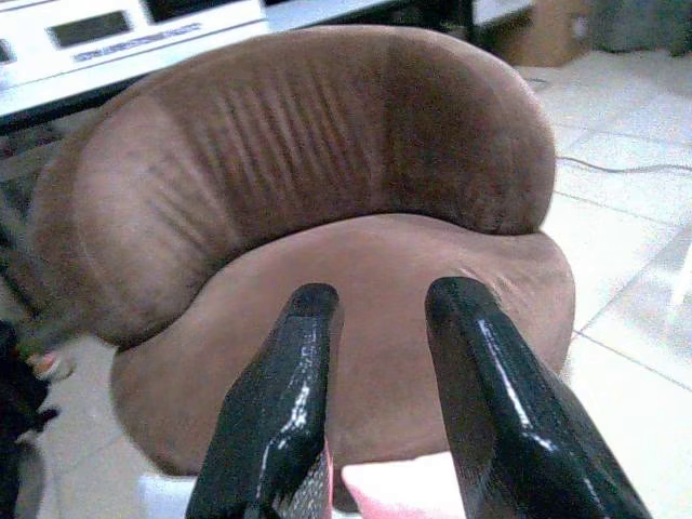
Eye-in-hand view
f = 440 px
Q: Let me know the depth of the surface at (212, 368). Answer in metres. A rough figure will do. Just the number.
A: 0.63
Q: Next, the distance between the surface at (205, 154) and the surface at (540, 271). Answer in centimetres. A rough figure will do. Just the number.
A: 62
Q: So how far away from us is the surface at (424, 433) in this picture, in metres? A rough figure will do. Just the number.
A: 0.54
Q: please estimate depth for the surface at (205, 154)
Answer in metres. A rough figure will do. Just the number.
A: 0.81
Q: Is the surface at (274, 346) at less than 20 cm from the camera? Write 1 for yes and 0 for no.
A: 1
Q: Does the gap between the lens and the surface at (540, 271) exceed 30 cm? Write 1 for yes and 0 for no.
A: 1
